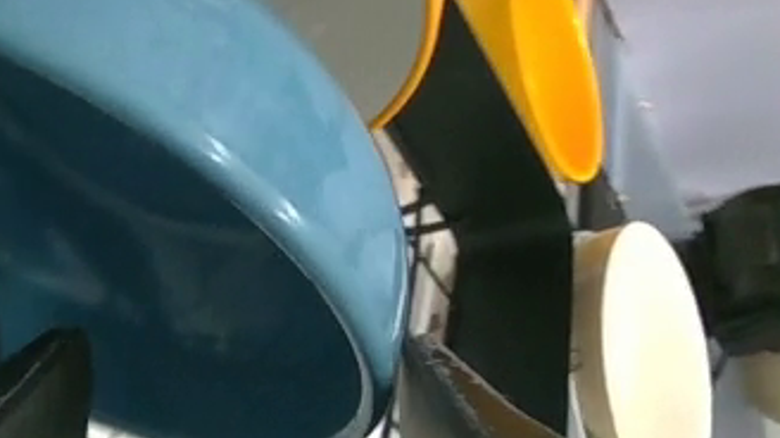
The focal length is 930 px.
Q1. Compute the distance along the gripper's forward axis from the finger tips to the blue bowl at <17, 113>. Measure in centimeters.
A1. Measured along the approach axis, the fingertips are short of the blue bowl at <17, 113> by 4.9 cm.

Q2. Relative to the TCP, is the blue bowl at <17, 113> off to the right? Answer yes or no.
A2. no

